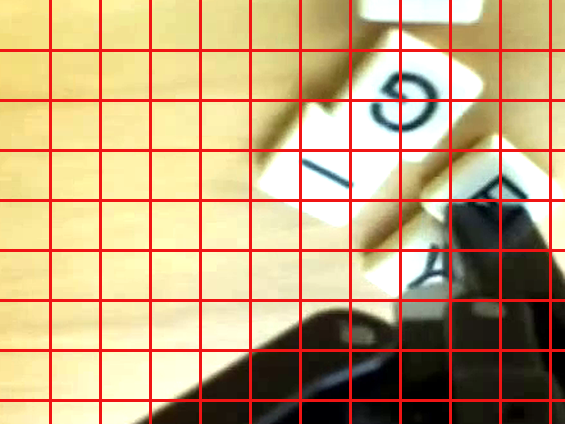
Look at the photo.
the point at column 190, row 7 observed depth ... 0.15 m.
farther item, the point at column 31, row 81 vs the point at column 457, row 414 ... The point at column 31, row 81.
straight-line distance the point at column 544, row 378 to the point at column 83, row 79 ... 0.09 m.
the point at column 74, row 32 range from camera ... 0.15 m.
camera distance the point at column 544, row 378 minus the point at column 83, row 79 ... -0.05 m.
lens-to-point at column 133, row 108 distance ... 0.16 m.
